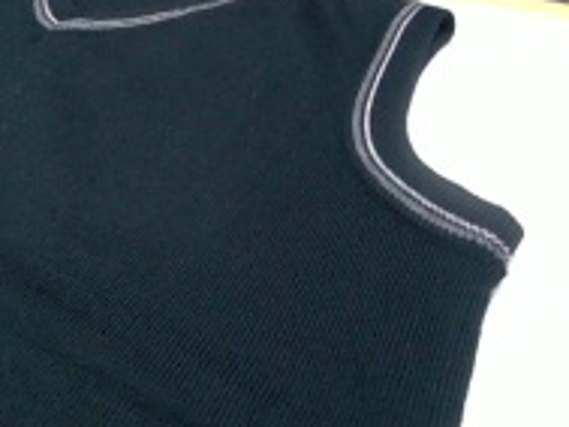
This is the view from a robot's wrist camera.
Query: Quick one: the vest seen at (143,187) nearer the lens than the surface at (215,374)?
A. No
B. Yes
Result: A
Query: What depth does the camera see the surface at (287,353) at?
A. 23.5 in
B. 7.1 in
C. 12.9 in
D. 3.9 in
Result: B
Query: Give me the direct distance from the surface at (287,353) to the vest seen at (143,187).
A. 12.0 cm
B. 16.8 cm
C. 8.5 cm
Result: C
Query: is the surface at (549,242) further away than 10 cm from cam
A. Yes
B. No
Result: A
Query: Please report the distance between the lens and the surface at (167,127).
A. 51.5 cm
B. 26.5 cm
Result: B
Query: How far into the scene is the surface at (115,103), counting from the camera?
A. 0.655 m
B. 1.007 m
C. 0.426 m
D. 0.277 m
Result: D
